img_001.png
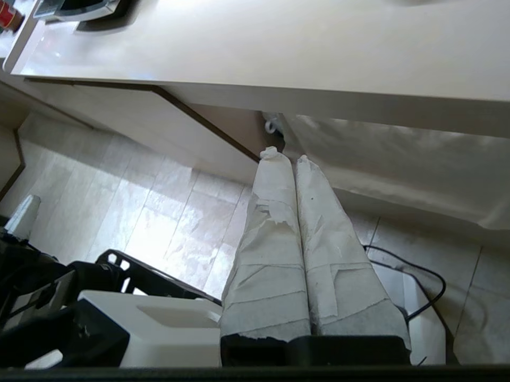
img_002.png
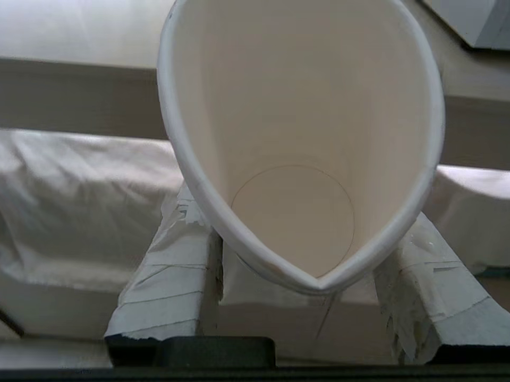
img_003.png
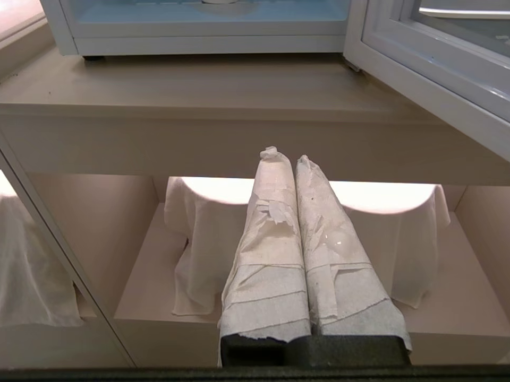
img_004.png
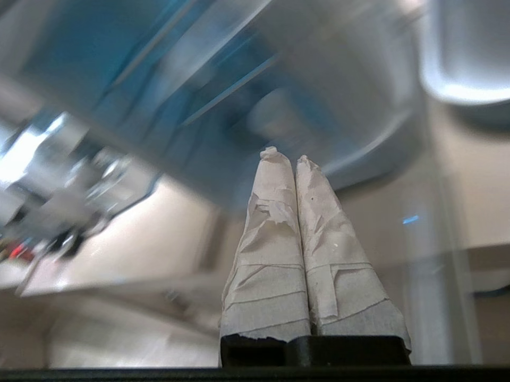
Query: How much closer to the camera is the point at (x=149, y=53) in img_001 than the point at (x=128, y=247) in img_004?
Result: 33.4 cm
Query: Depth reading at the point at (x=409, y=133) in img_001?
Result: Approximately 69.5 cm
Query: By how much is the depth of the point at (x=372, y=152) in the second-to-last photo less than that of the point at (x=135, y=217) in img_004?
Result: 76.2 cm
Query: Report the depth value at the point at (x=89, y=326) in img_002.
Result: Approximately 92.6 cm
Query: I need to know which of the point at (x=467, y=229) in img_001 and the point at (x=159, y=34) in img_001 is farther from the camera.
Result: The point at (x=467, y=229) in img_001
